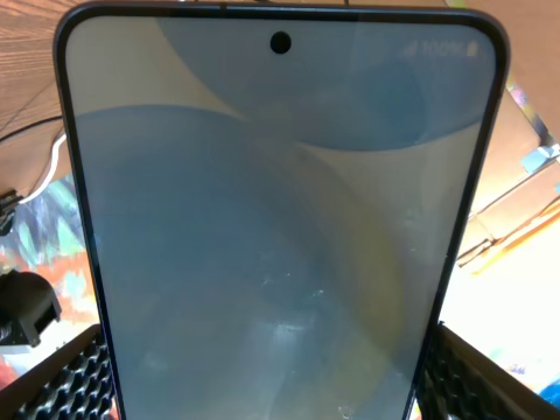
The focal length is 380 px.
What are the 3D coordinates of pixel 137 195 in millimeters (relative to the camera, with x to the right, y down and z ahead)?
(-27, -3, 69)

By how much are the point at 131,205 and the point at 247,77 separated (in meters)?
0.032

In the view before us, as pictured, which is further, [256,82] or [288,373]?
[288,373]

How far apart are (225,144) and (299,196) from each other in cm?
1.6

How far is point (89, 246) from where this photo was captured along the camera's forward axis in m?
0.073

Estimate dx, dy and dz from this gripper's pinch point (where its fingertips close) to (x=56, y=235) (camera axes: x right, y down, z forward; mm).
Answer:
(-650, 40, 973)

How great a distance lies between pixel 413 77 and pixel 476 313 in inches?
47.19

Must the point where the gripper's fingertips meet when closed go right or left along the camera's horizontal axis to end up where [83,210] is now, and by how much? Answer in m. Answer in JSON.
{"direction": "left", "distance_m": 0.030}

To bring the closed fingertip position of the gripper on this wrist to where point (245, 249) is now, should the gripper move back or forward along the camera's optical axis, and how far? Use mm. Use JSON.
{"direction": "back", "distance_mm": 20}

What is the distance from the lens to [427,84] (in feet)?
0.207

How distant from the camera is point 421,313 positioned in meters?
0.082

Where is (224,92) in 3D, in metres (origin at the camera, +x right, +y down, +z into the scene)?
(-0.009, -0.019, 0.062)

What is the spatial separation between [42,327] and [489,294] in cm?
106.9

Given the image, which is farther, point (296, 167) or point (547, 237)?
point (547, 237)

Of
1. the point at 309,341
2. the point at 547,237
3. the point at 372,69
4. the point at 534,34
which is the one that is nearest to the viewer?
the point at 372,69

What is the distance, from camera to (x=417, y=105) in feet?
0.211

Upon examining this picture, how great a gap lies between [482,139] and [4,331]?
0.514m

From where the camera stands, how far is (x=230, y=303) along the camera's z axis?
0.261 ft

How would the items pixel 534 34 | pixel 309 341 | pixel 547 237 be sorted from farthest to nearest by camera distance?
pixel 547 237 → pixel 534 34 → pixel 309 341

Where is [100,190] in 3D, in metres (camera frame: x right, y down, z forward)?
(-0.033, -0.004, 0.068)

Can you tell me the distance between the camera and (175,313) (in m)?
0.080

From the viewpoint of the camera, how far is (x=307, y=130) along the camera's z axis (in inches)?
2.57

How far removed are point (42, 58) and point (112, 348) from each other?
34.3 cm

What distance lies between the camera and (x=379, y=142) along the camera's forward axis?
0.218 feet

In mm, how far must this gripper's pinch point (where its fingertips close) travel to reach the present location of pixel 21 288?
463

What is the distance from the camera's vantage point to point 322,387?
9.0cm

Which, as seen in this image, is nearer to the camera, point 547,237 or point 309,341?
point 309,341
